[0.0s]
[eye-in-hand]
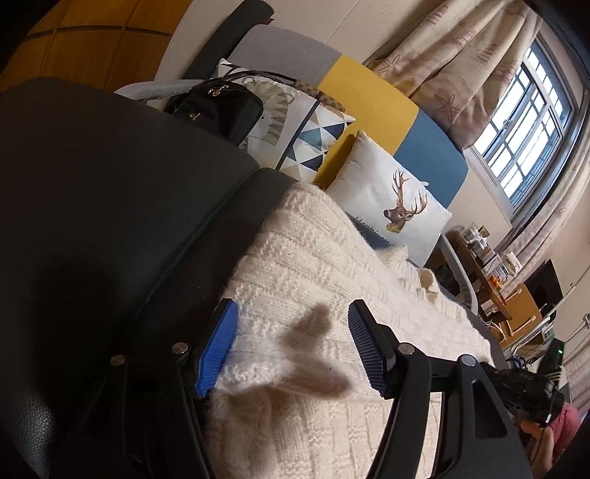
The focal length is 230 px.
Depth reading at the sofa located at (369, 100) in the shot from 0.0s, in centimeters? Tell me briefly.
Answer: It's roughly 66.0 centimeters from the lens.
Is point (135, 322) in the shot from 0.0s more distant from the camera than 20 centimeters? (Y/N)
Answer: N.
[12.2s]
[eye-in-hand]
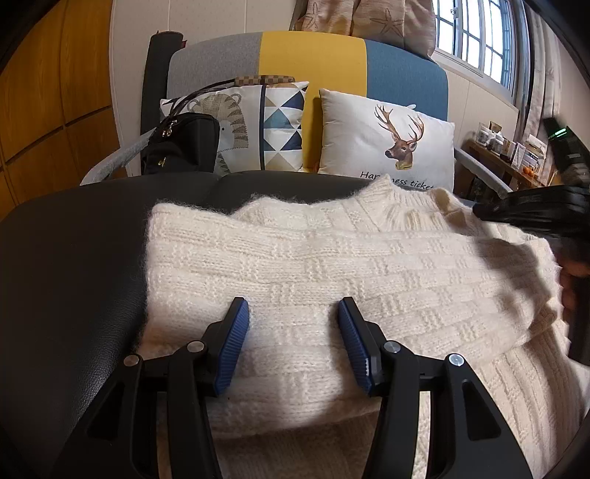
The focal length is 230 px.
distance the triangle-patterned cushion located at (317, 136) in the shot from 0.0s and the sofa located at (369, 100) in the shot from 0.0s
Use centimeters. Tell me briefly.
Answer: 28.7 centimeters
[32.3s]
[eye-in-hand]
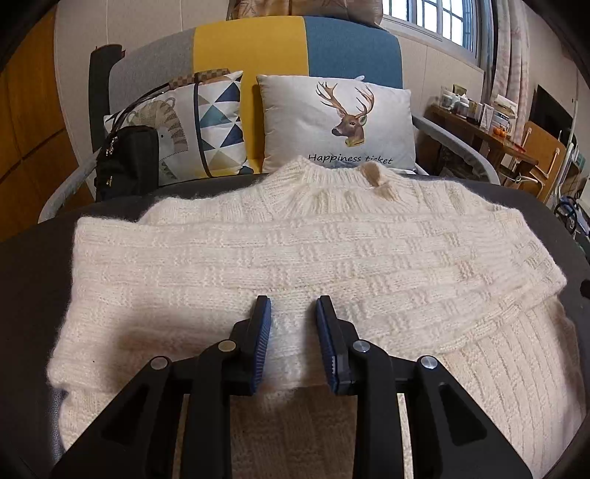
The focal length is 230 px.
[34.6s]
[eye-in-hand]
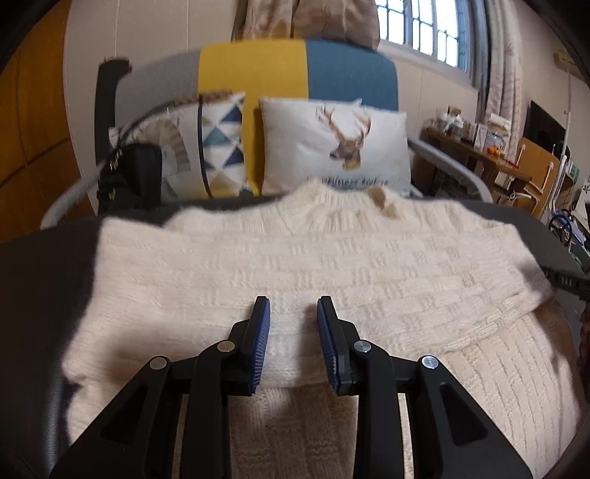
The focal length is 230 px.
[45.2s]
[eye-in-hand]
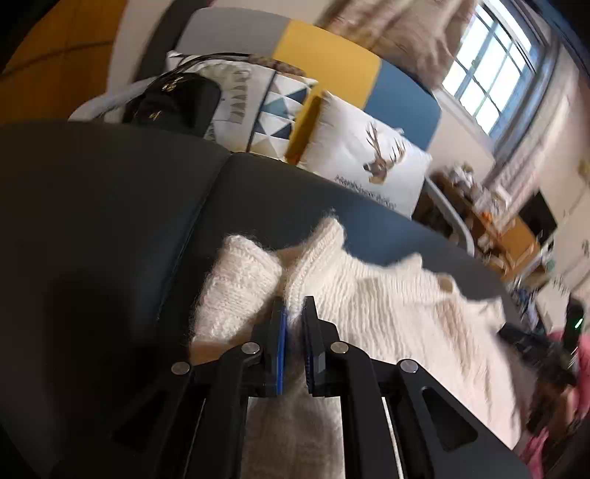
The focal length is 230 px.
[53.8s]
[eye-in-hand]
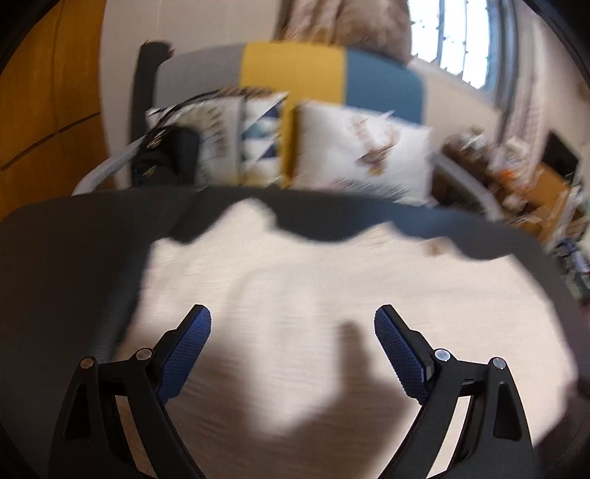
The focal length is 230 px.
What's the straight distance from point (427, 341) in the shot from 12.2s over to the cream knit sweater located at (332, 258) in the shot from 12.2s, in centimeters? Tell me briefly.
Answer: Close to 7.7 centimeters.
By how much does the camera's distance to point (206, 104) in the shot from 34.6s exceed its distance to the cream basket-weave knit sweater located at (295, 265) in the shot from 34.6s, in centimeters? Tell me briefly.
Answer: 36.9 centimeters, approximately.
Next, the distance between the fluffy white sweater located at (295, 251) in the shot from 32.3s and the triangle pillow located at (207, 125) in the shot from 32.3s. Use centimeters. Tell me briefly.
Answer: 54.7 centimeters
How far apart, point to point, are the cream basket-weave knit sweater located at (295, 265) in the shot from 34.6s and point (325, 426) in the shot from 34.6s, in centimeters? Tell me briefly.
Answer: Roughly 10.5 centimeters.
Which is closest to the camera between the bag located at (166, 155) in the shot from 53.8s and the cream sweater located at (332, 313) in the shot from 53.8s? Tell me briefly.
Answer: The cream sweater is closer.
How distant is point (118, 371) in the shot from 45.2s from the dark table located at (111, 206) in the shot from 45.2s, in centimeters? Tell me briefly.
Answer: Around 14.4 centimeters, point to point.
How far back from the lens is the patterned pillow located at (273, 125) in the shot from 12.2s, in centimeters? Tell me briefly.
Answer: 57.8 centimeters, roughly.
